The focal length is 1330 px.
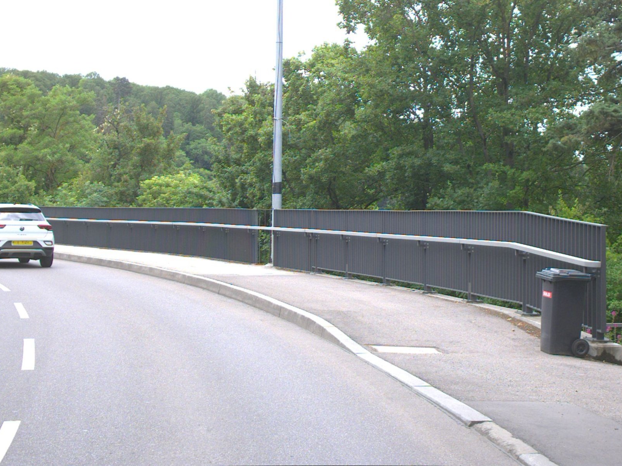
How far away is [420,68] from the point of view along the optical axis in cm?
2894

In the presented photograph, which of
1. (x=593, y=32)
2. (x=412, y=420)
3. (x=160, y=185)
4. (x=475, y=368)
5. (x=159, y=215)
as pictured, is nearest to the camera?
(x=412, y=420)

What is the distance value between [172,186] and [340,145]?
13017 millimetres

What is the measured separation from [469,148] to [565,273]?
20707 millimetres

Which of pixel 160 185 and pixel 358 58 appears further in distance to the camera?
pixel 160 185

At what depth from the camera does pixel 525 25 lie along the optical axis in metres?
30.1

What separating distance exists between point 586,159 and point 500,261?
10399mm

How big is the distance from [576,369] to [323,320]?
4.29 meters

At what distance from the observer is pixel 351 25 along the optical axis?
97.2 feet

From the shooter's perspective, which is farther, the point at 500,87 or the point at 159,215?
the point at 159,215

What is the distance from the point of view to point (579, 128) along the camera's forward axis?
26994 millimetres

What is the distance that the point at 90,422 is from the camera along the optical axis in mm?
9617

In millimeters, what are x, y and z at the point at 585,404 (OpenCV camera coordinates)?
(2186, 1361, 10591)

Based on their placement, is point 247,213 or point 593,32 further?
point 247,213

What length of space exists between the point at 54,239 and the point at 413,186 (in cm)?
876

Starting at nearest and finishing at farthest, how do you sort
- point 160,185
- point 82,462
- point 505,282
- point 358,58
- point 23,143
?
1. point 82,462
2. point 505,282
3. point 358,58
4. point 160,185
5. point 23,143

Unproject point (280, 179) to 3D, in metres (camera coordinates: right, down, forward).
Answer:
(-0.84, -1.47, 36.94)

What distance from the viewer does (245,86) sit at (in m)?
41.5

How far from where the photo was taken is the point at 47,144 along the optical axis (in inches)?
2537

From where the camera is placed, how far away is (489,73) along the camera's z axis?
96.6ft

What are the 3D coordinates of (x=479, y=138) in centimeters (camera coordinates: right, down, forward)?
(383, -213, 3027)

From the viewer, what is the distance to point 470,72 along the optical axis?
29.4 m

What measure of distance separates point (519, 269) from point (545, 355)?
3.11 m
